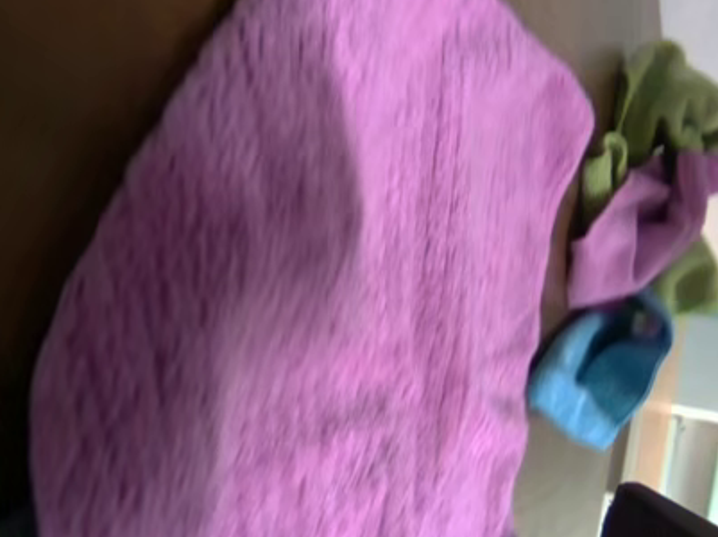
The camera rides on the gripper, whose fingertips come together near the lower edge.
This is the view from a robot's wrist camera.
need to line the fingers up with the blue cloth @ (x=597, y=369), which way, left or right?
Confirmed: right.
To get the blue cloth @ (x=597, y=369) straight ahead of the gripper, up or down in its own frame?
It's down.
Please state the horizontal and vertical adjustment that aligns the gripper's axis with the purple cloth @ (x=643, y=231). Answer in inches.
It's 9.1in to the right and 2.7in down.
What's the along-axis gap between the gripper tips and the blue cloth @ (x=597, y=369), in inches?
Still 11.8in.
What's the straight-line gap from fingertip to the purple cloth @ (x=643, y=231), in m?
About 0.419m from the purple cloth @ (x=643, y=231).
